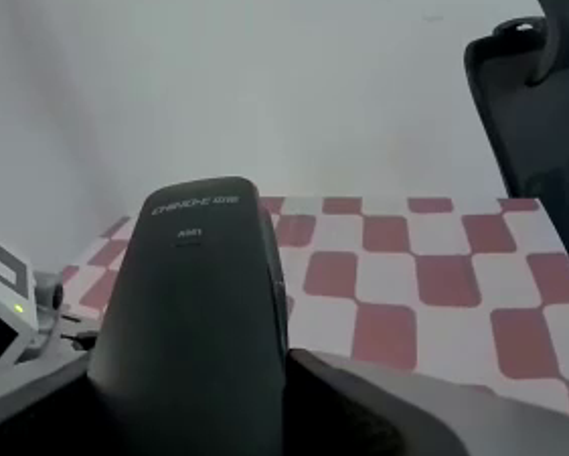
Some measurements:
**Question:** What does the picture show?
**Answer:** A close view of a dark device with light lettering in front of a red and white checkered surface and a pale wall.

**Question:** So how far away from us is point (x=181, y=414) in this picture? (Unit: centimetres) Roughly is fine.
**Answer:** 8 cm

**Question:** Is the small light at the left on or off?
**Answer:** On

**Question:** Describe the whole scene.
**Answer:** A dark, rounded device with light lettering rises in the foreground, in front of a surface with a red and white checkered pattern. Behind it is a plain pale wall, with a dark object at the upper right. At the left edge is part of a light-colored device with a small glowing green-yellow light.

